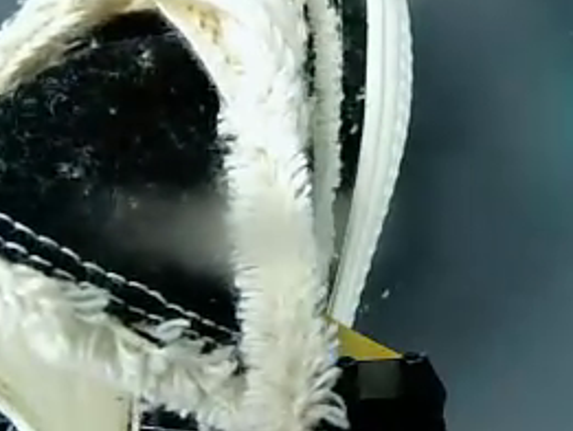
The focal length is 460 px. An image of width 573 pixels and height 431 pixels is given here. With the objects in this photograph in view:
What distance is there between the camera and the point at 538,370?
0.949 feet

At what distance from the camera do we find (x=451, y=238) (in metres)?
0.265

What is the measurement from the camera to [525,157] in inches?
10.06

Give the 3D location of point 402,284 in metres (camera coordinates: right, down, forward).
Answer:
(0.069, 0.043, 0.271)

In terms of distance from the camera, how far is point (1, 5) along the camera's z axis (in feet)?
0.755

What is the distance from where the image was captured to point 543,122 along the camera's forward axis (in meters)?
0.251

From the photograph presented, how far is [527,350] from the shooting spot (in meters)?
0.285

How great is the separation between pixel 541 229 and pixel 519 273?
3.1cm

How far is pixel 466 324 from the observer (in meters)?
0.278

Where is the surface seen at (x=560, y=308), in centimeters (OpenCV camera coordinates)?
(18.9, 7.1, 27.9)

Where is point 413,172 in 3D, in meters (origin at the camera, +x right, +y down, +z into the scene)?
(0.072, -0.023, 0.257)

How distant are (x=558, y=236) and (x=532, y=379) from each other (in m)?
0.109

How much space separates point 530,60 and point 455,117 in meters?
0.063

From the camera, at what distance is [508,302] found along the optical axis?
276mm

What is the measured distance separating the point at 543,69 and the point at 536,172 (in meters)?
0.065

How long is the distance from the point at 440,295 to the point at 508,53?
0.153 meters

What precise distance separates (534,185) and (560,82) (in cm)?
6.8

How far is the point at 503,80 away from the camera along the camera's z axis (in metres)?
0.245
